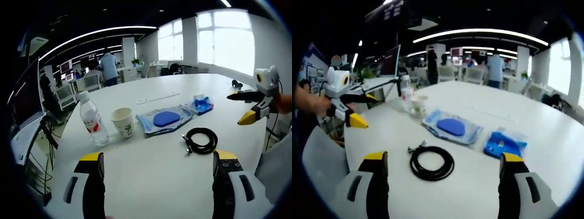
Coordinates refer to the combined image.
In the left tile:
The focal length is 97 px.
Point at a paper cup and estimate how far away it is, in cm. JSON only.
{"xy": [123, 122], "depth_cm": 26.2}
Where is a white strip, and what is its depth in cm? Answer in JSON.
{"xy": [157, 98], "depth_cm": 56.4}
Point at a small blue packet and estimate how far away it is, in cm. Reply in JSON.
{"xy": [201, 104], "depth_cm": 44.1}
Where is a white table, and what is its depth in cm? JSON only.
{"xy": [150, 178], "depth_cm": 18.6}
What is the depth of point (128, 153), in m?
0.250
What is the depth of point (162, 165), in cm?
21.5
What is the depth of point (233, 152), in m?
0.206
